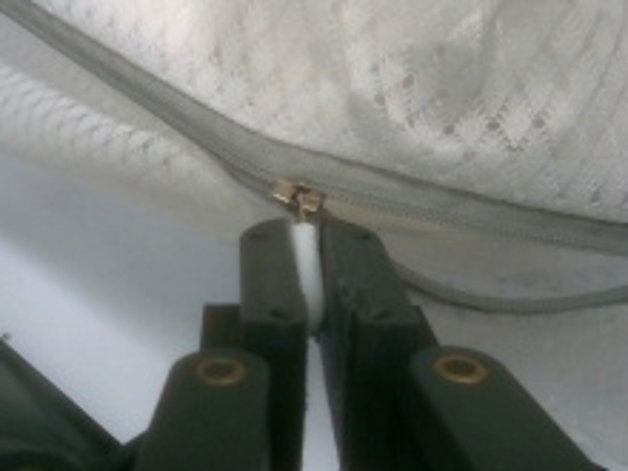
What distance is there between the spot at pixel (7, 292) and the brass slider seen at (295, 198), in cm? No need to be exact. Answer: 18
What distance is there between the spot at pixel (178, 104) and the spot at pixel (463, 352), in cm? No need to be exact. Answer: 6
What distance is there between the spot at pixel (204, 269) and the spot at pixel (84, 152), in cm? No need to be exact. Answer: 10
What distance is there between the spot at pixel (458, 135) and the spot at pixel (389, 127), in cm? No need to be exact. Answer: 1
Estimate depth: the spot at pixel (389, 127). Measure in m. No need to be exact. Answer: 0.09
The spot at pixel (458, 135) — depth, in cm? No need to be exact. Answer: 9
